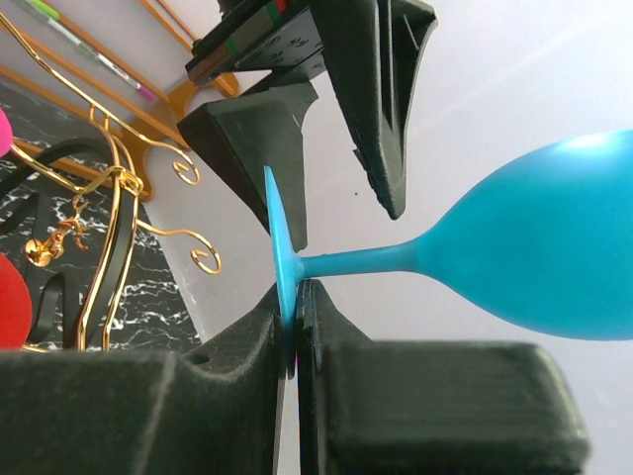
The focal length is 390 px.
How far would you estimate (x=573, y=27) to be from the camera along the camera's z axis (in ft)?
2.079

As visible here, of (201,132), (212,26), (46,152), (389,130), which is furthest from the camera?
(212,26)

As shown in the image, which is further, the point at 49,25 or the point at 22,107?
the point at 22,107

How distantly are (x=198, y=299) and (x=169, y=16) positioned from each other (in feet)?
1.685

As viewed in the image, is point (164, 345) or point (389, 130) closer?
point (389, 130)

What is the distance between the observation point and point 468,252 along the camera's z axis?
0.431 ft

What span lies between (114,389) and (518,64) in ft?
2.559

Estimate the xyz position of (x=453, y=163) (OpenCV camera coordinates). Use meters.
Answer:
(0.233, -0.132, 0.664)

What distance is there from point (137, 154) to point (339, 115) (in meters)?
0.442

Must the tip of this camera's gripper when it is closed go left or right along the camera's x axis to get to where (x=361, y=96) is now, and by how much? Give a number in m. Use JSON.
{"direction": "right", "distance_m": 0.023}

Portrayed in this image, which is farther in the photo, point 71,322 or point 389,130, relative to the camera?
point 71,322

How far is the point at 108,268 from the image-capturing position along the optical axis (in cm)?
22.4

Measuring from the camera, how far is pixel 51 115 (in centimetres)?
69.1

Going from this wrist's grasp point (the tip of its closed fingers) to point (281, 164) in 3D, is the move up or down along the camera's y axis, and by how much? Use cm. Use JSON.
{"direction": "up", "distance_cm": 5.3}

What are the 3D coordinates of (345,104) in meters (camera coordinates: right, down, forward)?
(0.010, -0.048, 0.135)

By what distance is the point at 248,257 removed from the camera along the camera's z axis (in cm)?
75.5

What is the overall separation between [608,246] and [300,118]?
0.152 meters

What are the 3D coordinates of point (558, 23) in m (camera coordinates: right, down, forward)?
(0.401, -0.363, 0.641)

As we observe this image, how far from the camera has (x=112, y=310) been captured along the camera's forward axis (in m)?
0.224

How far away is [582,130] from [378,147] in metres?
0.639

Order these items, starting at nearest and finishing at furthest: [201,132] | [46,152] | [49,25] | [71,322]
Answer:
1. [201,132]
2. [71,322]
3. [46,152]
4. [49,25]

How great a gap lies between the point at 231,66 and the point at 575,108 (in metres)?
0.664

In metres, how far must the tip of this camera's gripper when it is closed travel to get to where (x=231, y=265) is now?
0.633

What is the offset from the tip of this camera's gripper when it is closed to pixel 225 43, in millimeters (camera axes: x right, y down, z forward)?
(-28, -95, 3)

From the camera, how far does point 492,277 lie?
0.130m

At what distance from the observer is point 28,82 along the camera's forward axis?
653 millimetres

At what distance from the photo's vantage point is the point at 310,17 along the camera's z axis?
0.466 ft
